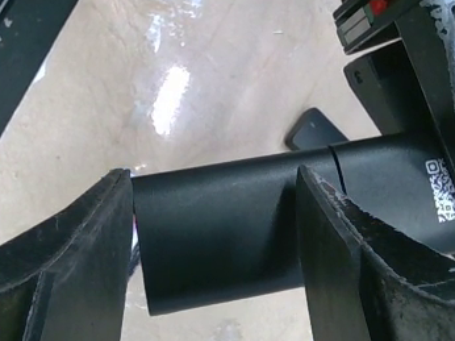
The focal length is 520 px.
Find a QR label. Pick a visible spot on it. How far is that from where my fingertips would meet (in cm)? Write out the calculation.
Where the fingertips would meet: pixel (217, 179), depth ~ 14.9 cm
QR label: pixel (450, 208), depth ~ 15.4 cm
Forward = object depth - fingertip depth = 15.4 - 14.9 = 0.5 cm
Right of the fingertips ~ 7.0 cm
Down from the fingertips ~ 0.9 cm
Distance = sqrt(forward**2 + right**2 + down**2) = sqrt(0.5**2 + 7.0**2 + 0.9**2) = 7.1 cm
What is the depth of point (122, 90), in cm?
34.7
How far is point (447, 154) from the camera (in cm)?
15.5
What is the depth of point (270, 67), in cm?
40.0
